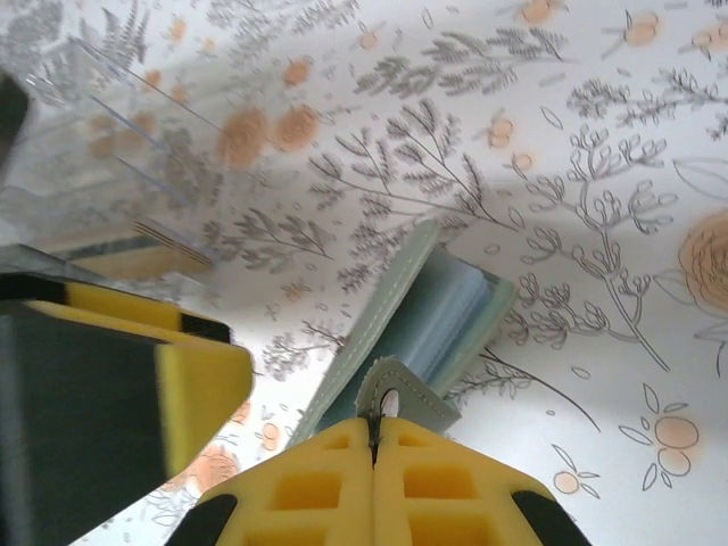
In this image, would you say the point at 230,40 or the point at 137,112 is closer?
the point at 230,40

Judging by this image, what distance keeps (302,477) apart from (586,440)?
13.8 centimetres

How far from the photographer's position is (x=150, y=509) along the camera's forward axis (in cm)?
25.4

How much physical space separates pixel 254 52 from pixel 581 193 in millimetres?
224

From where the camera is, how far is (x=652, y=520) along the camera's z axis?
154mm

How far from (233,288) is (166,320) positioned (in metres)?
0.09

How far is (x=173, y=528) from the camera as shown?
9.60 inches

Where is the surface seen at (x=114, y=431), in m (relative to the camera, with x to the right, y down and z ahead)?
(-0.061, 0.038, 0.105)

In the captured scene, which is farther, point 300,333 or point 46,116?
point 46,116

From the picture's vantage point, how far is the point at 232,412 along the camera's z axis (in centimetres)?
13.1

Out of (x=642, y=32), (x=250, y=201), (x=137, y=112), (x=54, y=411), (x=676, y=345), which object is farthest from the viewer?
(x=137, y=112)

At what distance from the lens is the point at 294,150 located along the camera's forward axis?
0.848ft

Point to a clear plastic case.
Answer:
(102,148)

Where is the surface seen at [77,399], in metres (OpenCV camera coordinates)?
(-0.067, 0.029, 0.101)

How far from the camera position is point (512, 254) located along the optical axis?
0.19 meters

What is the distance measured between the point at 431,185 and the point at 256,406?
146mm

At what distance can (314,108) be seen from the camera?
0.26 m

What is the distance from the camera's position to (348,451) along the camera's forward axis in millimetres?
76
